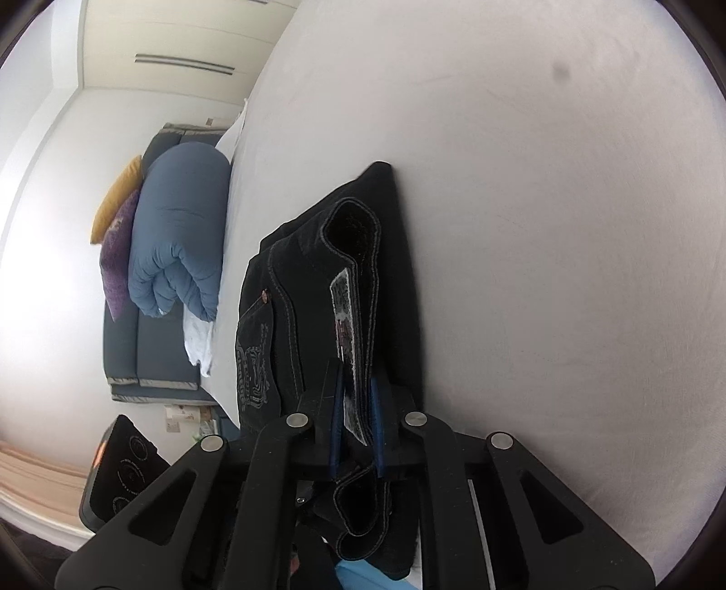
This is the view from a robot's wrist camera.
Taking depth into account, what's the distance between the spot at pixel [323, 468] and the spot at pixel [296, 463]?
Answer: 0.7 cm
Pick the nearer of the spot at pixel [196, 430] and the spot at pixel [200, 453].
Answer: the spot at pixel [200, 453]
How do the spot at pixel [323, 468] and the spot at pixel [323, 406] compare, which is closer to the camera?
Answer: the spot at pixel [323, 468]
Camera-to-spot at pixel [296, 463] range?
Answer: 6.2 cm
